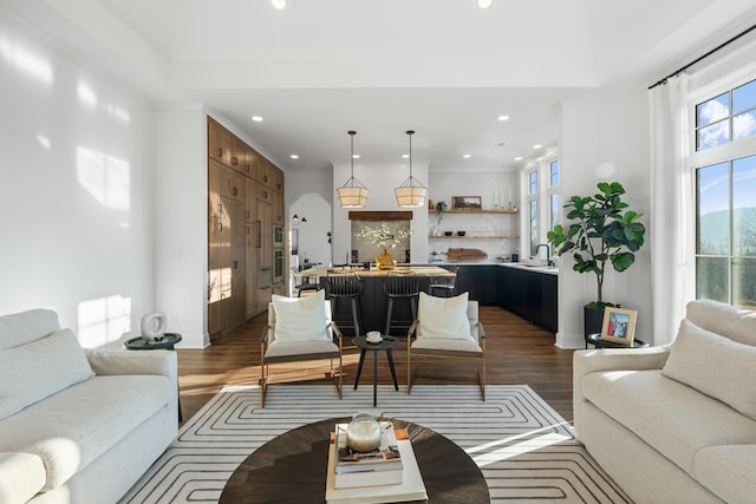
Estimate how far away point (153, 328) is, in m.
2.91
